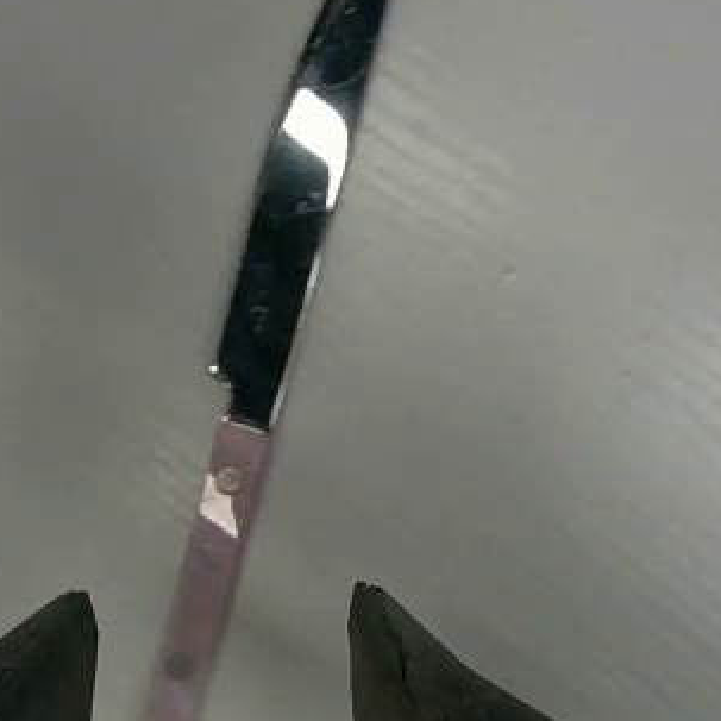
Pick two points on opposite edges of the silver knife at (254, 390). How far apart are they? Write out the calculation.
Real size ≈ 1.4 cm
Opposite edges: (223, 382), (285, 399)
Size in pixels = sqrt((285 - 223)^2 + (399 - 382)^2) = 64 px
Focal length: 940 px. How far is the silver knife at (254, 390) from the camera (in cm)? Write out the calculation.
Distance = focal length * real size / size in pixels = 940 * 1.4 / 64 = 20.6 cm
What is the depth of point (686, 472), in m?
0.198
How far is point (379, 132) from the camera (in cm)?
19.8
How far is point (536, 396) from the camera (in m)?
0.201
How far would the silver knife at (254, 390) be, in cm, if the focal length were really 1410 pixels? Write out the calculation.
Distance = focal length * real size / size in pixels = 1410 * 1.4 / 64 = 30.8 cm
